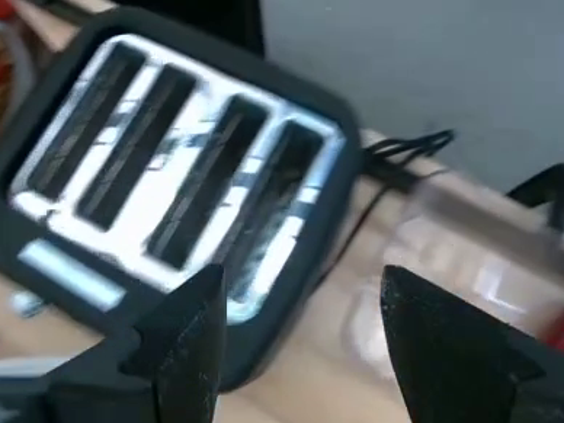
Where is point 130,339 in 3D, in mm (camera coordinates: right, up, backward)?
(-22, -19, -67)

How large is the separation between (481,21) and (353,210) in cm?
134.3

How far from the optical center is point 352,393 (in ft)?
1.437

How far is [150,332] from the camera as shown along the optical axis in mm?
70

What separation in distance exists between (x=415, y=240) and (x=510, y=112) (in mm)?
1169

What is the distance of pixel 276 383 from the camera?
1.447 ft

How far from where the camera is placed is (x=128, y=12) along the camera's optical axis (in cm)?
35.7

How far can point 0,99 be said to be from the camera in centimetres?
41.5

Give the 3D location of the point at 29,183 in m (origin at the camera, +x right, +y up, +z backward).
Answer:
(-0.182, 0.020, -0.329)

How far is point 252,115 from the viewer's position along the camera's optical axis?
1.121 feet

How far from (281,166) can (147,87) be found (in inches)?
4.69

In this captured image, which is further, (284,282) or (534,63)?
(534,63)

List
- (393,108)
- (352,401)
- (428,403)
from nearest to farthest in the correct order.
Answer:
(428,403)
(352,401)
(393,108)

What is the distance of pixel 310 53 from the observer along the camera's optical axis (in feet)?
4.965

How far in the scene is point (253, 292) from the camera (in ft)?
1.000

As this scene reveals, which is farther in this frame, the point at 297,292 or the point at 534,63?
the point at 534,63

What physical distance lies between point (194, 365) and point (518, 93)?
5.300ft

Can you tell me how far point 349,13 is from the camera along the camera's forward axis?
1.548 m

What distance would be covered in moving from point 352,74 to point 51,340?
1.260 metres

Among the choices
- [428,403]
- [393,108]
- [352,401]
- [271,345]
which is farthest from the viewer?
[393,108]

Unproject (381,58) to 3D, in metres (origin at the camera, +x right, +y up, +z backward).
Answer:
(0.314, 0.485, -1.500)

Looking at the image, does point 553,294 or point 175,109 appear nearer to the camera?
point 175,109

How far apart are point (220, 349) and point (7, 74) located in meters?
0.425
